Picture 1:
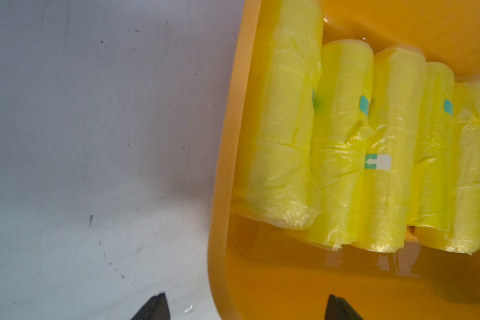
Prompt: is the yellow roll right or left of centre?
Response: right

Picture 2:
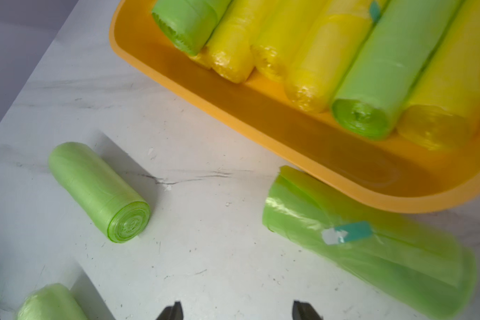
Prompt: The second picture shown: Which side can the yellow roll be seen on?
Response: right

